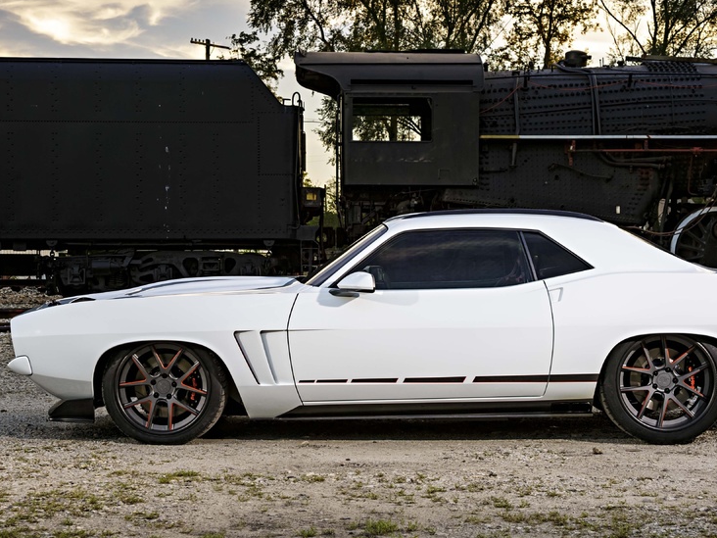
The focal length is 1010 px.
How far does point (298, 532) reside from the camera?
377 cm

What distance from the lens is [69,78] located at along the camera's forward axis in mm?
13490

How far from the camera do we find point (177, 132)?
1352 cm

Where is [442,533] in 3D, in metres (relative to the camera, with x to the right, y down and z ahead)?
(0.31, 0.99, 3.73)

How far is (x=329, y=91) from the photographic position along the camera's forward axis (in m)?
13.9

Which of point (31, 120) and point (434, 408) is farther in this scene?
point (31, 120)

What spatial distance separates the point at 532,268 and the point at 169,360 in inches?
83.9

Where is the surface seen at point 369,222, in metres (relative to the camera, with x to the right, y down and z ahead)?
(0.16, -0.64, 14.00)

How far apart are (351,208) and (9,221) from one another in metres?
4.55

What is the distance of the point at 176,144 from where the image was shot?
532 inches

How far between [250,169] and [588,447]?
8.82m

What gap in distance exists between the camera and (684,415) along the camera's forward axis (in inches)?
221

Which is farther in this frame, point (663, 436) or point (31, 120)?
point (31, 120)

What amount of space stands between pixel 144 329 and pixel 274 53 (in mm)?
28186

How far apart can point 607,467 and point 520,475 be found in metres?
0.49

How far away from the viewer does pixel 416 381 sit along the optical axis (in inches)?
220

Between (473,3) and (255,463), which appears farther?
(473,3)

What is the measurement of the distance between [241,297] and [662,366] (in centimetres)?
242

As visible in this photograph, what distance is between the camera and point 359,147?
44.1 ft

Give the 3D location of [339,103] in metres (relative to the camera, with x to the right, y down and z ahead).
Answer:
(-0.25, -2.20, 13.49)

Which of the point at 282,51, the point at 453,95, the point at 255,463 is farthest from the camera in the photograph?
the point at 282,51

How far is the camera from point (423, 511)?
4.10 metres

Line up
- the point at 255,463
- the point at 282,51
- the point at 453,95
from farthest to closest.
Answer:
the point at 282,51 → the point at 453,95 → the point at 255,463
